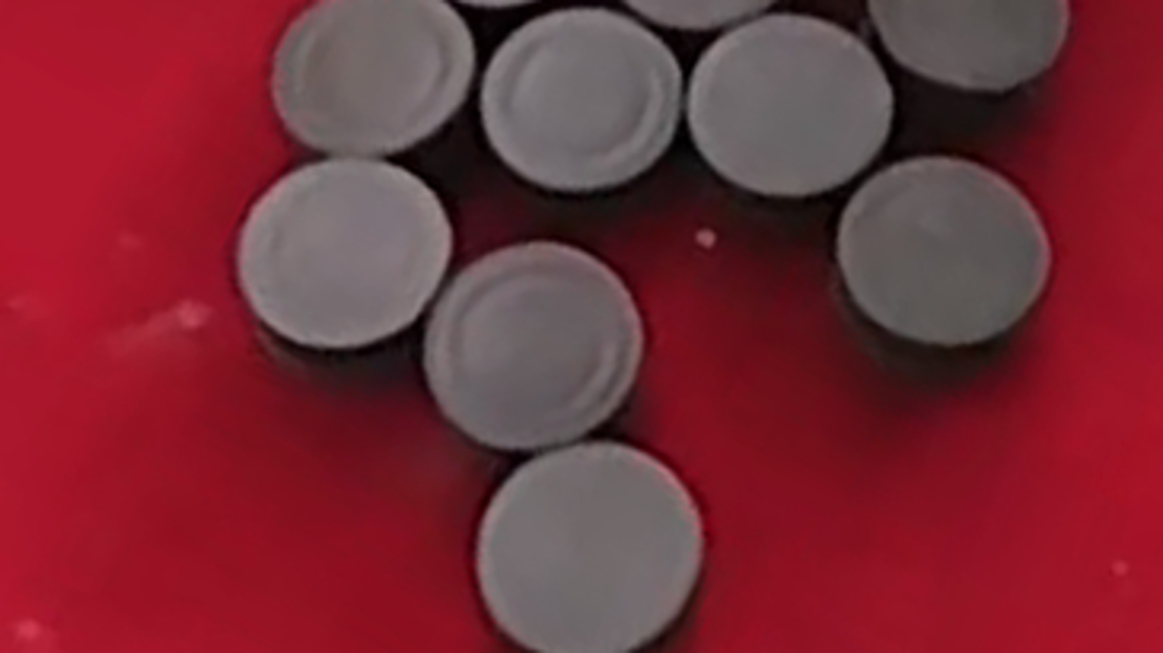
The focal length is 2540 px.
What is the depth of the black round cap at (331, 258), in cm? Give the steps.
Endpoints: (233, 258), (453, 258)
Physical size ≈ 3.5 cm
Size in pixels = 453 − 233 = 220 px
Depth = focal length × physical size / size in pixels = 2540 × 3.5 / 220 = 40.4 cm
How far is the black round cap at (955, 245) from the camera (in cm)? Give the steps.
Endpoints: (834, 256), (1051, 256)
Physical size ≈ 3.5 cm
Size in pixels = 1051 − 834 = 217 px
Depth = focal length × physical size / size in pixels = 2540 × 3.5 / 217 = 41.0 cm
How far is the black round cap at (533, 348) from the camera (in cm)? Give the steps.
Endpoints: (422, 348), (645, 348)
Physical size ≈ 3.5 cm
Size in pixels = 645 − 422 = 223 px
Depth = focal length × physical size / size in pixels = 2540 × 3.5 / 223 = 39.9 cm
